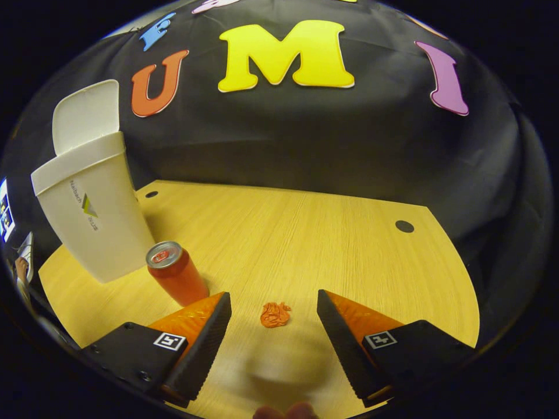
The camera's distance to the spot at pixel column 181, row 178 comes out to 64.4 cm.
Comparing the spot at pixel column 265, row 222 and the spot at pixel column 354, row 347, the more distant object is the spot at pixel column 265, row 222.
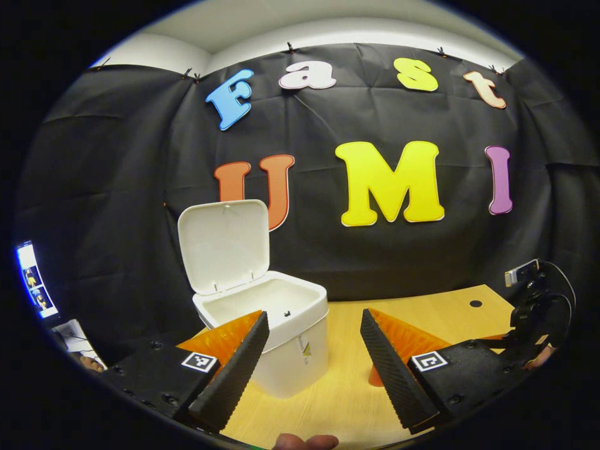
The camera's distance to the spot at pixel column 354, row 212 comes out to 61.3 cm.
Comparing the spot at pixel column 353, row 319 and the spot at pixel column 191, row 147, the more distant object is the spot at pixel column 191, row 147.
